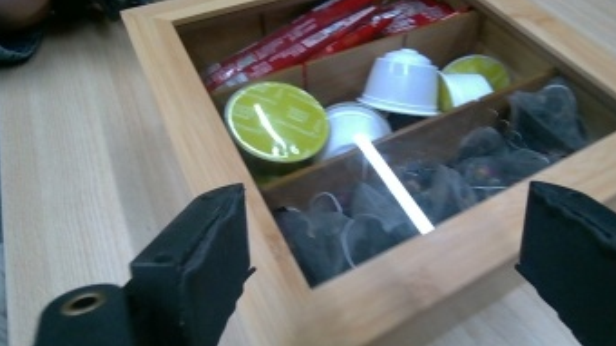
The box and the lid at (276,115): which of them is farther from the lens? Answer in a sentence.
The lid lies farther out.

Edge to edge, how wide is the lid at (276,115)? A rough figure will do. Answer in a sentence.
I'd estimate 2 inches.

